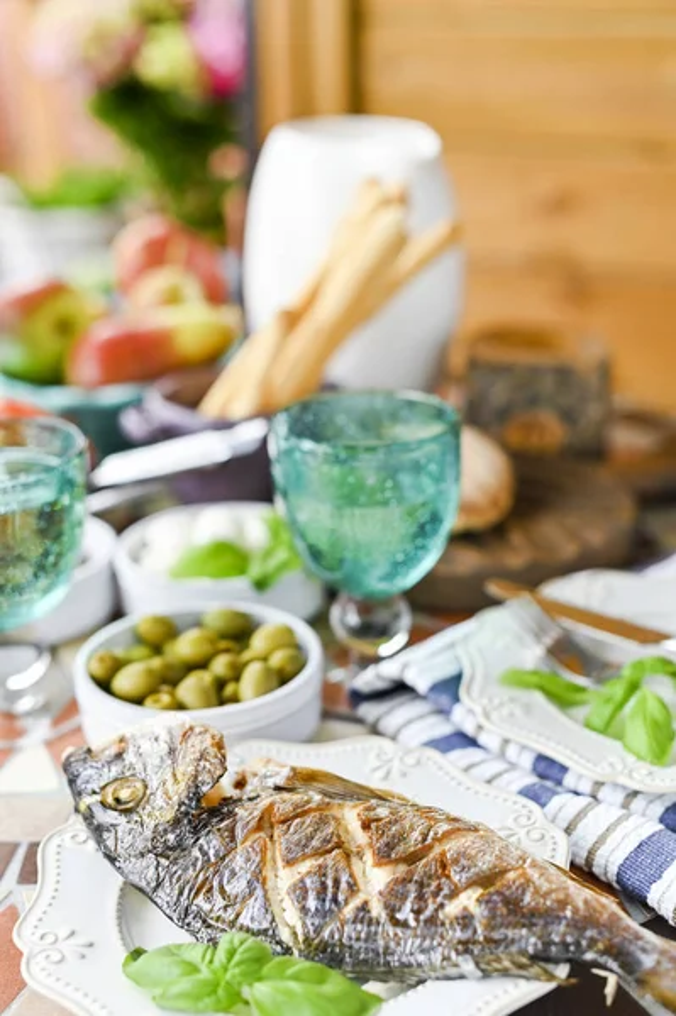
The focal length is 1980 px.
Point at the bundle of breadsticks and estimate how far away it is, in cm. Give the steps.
Location: (329, 305)
Edges: (224, 417), (404, 193)
Size in the image = √((404 − 224)² + (417 − 193)²) = 287 px
Actual size ≈ 17.2 cm
Depth = focal length × actual size / size in the image = 1980 × 17.2 / 287 = 118.7 cm
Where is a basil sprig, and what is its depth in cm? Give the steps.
Location: (241, 979)
Edges: (122, 966), (380, 999)
Size in the image = √((380 − 122)² + (999 − 966)²) = 260 px
Actual size ≈ 10.3 cm
Depth = focal length × actual size / size in the image = 1980 × 10.3 / 260 = 78.4 cm
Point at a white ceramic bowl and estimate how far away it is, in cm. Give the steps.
Location: (229, 720)
Edges: (75, 688), (321, 688)
Size in the image = 321 − 75 = 246 px
Actual size ≈ 11.9 cm
Depth = focal length × actual size / size in the image = 1980 × 11.9 / 246 = 95.8 cm
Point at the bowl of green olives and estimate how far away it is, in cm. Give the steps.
Location: (204, 673)
Edges: (75, 674), (322, 671)
Size in the image = √((322 − 75)² + (674 − 671)²) = 247 px
Actual size ≈ 12.2 cm
Depth = focal length × actual size / size in the image = 1980 × 12.2 / 247 = 97.8 cm
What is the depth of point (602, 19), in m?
1.616
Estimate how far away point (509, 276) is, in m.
1.791
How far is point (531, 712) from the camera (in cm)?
95.8
